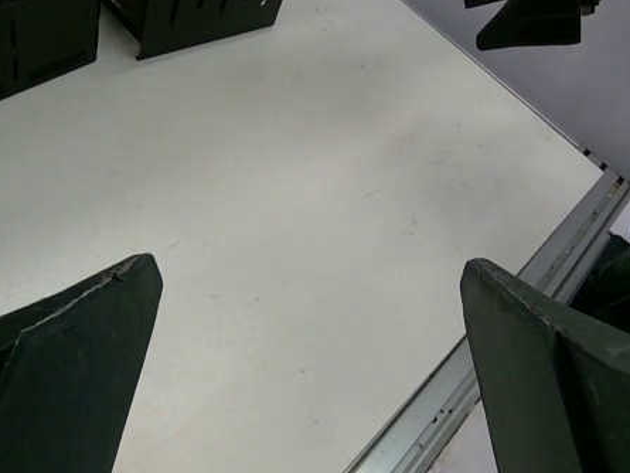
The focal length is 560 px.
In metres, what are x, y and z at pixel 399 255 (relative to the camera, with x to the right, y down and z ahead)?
(0.079, 0.017, 0.519)

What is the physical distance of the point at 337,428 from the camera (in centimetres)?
40.4

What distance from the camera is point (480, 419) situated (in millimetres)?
442

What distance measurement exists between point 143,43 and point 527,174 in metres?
0.457

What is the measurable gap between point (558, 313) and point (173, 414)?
0.321 meters

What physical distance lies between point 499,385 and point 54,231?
376mm

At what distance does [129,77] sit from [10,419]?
19.47 inches

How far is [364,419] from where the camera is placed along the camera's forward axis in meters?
0.416

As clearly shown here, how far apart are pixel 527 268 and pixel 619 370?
1.746ft

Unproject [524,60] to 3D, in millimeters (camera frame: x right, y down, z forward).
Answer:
(313, -263, 806)

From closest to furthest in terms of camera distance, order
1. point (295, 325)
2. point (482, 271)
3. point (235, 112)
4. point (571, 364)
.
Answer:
1. point (571, 364)
2. point (482, 271)
3. point (295, 325)
4. point (235, 112)

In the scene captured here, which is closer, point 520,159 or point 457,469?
point 457,469

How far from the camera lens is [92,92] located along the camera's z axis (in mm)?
501

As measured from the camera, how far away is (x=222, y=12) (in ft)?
1.884

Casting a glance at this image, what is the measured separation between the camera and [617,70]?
0.731m

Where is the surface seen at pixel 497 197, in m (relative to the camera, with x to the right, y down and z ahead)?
(0.205, -0.044, 0.618)

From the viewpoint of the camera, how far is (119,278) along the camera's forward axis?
128mm

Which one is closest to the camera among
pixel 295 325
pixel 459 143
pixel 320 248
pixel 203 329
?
pixel 203 329

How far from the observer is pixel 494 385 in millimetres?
121

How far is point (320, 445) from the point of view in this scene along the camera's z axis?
0.393 meters

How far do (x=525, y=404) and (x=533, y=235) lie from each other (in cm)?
53.9

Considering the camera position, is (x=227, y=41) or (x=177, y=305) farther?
(x=227, y=41)

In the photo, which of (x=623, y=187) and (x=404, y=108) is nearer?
(x=404, y=108)
